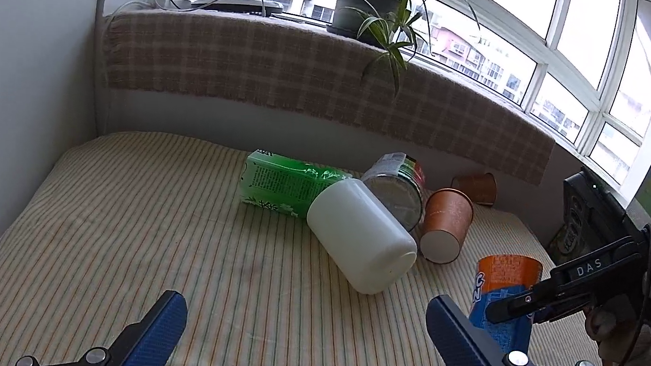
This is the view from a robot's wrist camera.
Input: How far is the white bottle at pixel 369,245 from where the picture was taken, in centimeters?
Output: about 23.9 centimeters
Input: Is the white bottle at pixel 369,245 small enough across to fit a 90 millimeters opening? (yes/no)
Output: yes
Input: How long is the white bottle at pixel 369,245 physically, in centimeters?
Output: about 10.9 centimeters
